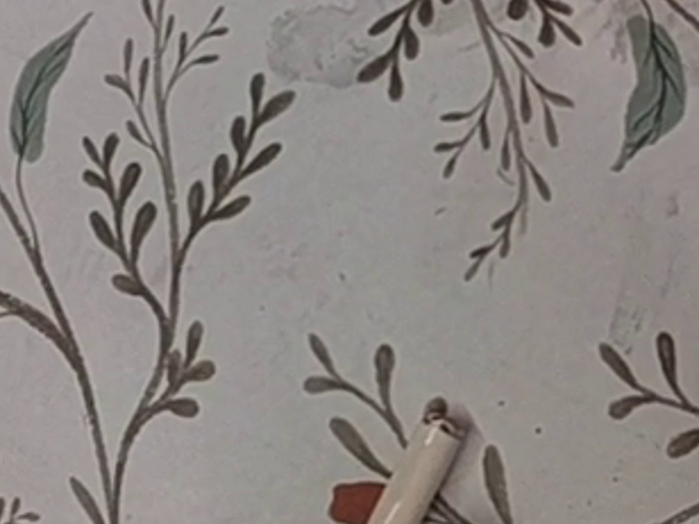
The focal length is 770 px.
### How far from the camera would you say the spot at (591, 153) is (millimeters)?
Around 110 millimeters

### Find the depth of the spot at (527, 28). [millimeters]
Around 117 millimeters

### The spot at (119, 14) is how far from the camera (millimeters)?
Around 131 millimeters

### Depth estimate for the spot at (375, 41), please. [millimeters]
Around 121 millimeters

### Please give distance of the spot at (527, 28) from the spot at (607, 157). [millimeters]
Around 25 millimeters

### Please tell me the depth of the spot at (439, 320) as seen from the camera. [millimeters]
Around 108 millimeters

